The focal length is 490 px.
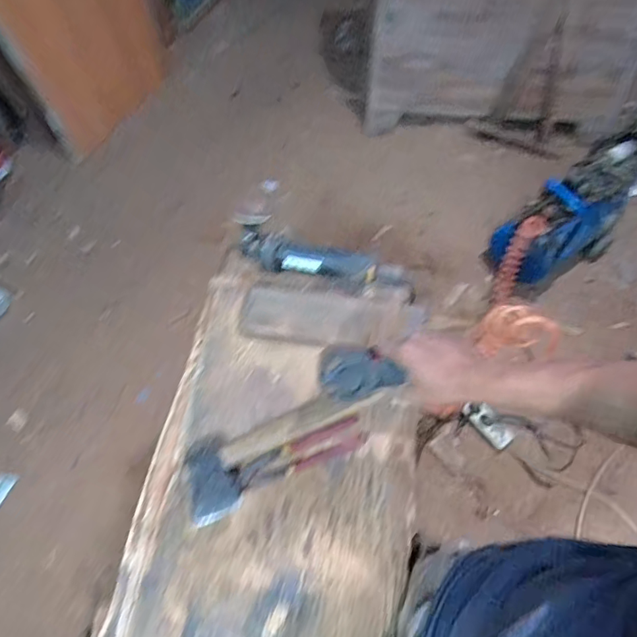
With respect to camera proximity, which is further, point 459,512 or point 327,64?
point 327,64

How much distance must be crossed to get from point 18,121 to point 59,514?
1.763m

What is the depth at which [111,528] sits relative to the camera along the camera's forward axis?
1606 mm

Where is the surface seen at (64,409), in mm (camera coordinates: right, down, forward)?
(-862, 308, 1652)

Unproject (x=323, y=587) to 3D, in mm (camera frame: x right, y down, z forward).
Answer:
(7, 378, 682)

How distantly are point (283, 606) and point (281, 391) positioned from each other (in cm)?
30.3

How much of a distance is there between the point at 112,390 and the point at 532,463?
1.363 meters

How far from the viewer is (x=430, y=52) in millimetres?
2217

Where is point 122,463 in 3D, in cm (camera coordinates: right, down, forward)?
(-67.4, 49.7, 166.9)

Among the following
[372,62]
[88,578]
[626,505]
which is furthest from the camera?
[372,62]

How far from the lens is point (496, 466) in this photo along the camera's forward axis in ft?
4.553

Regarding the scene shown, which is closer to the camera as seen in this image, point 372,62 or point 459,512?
point 459,512

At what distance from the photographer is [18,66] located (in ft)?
7.174

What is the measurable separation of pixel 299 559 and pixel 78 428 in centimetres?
123.7

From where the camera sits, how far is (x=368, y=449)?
0.755 meters

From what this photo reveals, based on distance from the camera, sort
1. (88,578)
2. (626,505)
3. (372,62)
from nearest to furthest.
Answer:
(626,505) → (88,578) → (372,62)

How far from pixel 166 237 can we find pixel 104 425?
2.688 feet

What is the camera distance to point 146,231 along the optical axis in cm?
209.5

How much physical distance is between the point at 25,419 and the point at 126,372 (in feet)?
1.156

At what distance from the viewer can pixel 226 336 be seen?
85.2cm

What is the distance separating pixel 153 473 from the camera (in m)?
0.769

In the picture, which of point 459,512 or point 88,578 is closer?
point 459,512

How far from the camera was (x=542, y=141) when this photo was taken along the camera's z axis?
8.064 ft
